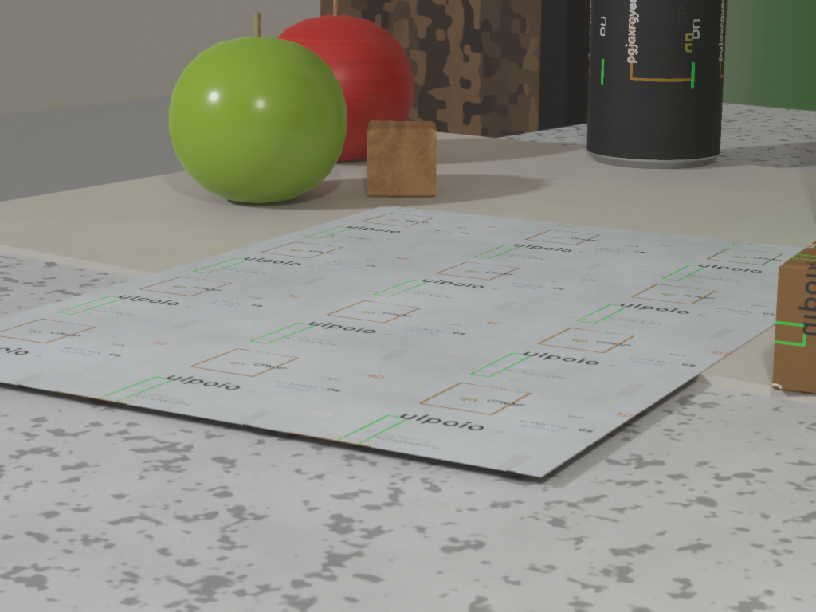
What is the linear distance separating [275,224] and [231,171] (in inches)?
1.36

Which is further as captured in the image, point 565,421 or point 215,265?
point 215,265

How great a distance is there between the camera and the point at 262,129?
2.386ft

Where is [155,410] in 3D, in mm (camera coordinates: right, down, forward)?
(-66, 27, 471)

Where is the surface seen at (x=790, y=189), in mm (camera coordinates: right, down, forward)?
(173, -53, 813)

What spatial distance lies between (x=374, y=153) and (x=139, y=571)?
1.432ft

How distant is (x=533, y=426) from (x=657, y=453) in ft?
0.10

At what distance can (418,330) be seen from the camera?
546mm

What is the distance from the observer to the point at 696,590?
0.35 meters

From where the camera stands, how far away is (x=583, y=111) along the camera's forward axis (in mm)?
2253

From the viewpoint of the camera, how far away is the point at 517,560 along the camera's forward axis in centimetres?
36.7

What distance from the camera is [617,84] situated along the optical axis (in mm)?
865

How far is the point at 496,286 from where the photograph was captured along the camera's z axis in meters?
0.61

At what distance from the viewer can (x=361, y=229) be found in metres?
0.71

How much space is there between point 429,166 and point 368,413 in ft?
1.09

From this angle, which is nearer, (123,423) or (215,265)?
(123,423)

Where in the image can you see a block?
(402, 158)

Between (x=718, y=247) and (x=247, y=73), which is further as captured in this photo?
(x=247, y=73)
